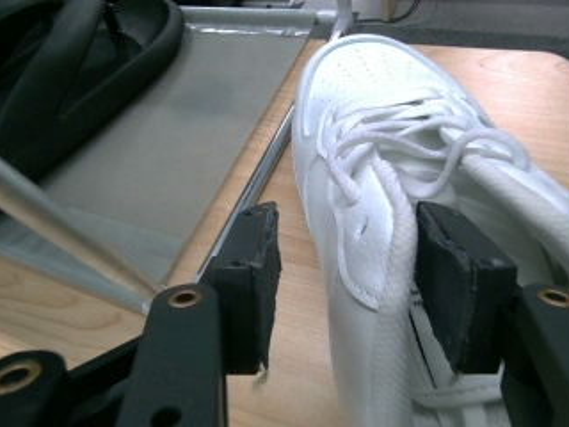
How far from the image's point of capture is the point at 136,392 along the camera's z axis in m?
0.052

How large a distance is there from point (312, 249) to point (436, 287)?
0.128 metres

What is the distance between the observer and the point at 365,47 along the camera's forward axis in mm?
201

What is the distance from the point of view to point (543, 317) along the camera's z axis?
2.37 inches

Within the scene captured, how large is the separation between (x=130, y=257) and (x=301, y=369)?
0.392 feet

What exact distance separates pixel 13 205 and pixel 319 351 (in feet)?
0.433

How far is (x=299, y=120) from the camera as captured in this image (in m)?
0.188

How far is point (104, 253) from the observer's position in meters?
0.139

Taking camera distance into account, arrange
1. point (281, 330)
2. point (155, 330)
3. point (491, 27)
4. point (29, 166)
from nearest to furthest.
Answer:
point (155, 330)
point (281, 330)
point (29, 166)
point (491, 27)

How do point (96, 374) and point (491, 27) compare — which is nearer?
point (96, 374)

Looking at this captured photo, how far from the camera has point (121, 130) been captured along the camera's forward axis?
0.299 metres

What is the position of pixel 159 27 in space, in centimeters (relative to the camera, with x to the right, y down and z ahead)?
(-10.6, -15.8, 33.7)

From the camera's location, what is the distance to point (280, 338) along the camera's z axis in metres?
0.188

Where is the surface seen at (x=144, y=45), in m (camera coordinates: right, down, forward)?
(-0.115, -0.140, 0.330)

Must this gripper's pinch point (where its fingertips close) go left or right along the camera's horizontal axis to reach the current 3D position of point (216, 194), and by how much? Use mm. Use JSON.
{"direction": "left", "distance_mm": 60}

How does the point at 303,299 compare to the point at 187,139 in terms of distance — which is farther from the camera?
the point at 187,139

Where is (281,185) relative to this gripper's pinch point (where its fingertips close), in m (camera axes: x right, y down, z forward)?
(-0.019, -0.023, 0.127)

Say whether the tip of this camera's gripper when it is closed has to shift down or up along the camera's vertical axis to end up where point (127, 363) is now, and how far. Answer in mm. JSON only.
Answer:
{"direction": "down", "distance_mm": 19}

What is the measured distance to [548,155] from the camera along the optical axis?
205mm

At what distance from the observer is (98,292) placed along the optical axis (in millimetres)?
229

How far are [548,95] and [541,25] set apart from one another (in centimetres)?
129.0

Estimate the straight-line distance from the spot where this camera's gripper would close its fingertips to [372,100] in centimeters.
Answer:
8.0

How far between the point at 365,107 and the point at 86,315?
0.187m

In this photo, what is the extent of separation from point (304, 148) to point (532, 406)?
0.132 metres

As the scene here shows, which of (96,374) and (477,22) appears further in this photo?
(477,22)

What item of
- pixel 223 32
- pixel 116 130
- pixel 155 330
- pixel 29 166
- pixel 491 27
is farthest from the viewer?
pixel 491 27

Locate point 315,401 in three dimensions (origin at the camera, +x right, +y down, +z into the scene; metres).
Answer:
(0.014, 0.083, 0.169)
